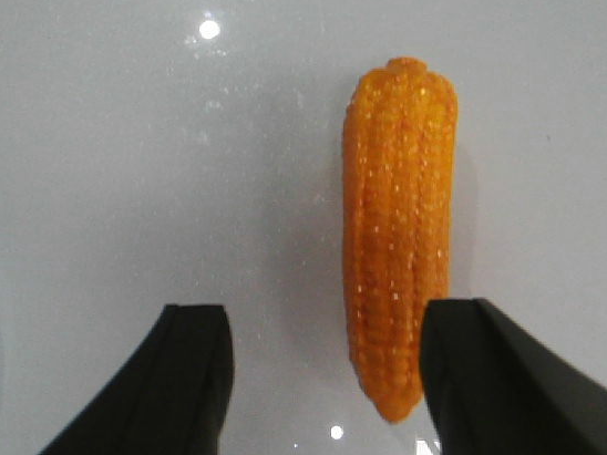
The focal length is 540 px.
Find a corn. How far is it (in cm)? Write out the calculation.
Pixel: (401, 113)
Endpoints: (385, 418), (403, 58)
Apparent size = sqrt((403 - 385)**2 + (418 - 58)**2) = 360 px
Actual size ~ 13.9 cm
Depth = focal length * actual size / apparent size = 540 * 13.9 / 360 = 20.9 cm
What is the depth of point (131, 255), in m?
0.25
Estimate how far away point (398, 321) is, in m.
0.19
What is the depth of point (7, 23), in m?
0.28
